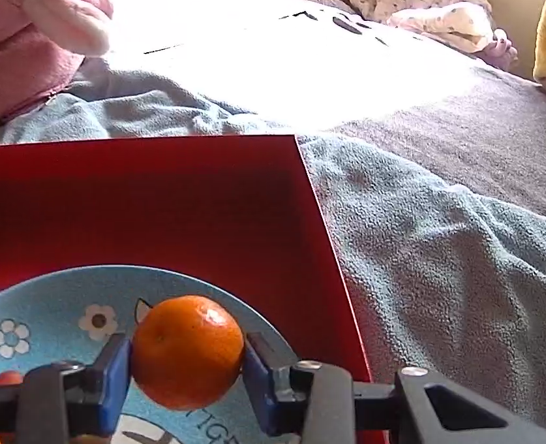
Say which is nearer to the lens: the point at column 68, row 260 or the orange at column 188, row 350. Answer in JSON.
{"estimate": "orange at column 188, row 350"}
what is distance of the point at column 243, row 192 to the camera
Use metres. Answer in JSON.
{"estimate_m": 0.340}
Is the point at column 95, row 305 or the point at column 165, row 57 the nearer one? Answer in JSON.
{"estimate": "point at column 95, row 305"}
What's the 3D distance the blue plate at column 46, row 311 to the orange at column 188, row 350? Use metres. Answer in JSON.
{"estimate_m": 0.160}
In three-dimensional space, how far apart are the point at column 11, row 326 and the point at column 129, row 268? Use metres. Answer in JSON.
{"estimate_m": 0.075}
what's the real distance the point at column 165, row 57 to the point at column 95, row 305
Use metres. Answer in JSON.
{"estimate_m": 0.576}
